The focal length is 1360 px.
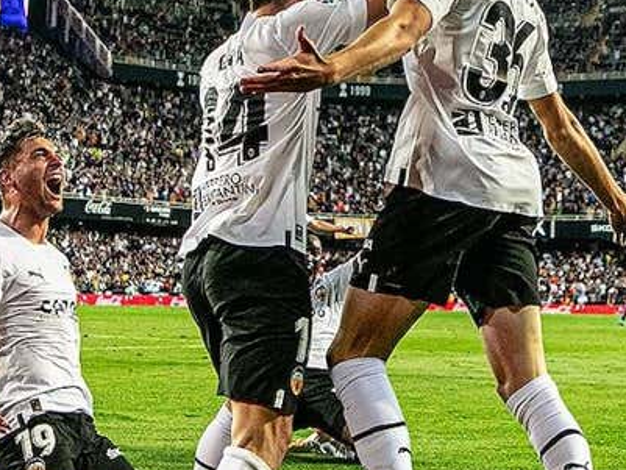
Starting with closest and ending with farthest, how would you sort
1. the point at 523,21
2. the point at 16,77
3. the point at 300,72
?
the point at 300,72
the point at 523,21
the point at 16,77

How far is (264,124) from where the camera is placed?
199 inches

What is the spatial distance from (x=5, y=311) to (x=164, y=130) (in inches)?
2214

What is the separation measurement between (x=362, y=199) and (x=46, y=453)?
54270mm

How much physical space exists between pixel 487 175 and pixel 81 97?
55.8 meters

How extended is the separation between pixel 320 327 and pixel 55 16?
49.2 metres

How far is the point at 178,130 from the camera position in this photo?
62.3 meters

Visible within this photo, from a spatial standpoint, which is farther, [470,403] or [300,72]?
[470,403]

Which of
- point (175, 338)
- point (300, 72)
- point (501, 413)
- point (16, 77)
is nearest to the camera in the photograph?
point (300, 72)

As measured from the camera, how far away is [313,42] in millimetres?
4878

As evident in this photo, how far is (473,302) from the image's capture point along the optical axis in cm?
499

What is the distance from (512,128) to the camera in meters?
5.19

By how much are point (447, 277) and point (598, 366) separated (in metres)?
16.3

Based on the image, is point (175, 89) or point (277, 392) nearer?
point (277, 392)

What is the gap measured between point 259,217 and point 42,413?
1576mm

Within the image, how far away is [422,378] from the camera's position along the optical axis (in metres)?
17.2

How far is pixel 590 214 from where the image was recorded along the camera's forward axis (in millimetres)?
58500

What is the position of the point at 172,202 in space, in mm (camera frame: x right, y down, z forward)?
(-5972, -1434, 59266)

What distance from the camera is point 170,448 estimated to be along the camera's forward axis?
10091 mm

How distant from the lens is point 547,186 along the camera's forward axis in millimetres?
58535

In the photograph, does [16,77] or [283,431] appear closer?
[283,431]

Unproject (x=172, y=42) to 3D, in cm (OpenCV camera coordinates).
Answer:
(-641, -885, 6310)

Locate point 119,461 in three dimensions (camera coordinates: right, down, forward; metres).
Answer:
(-0.84, 0.99, 6.16)
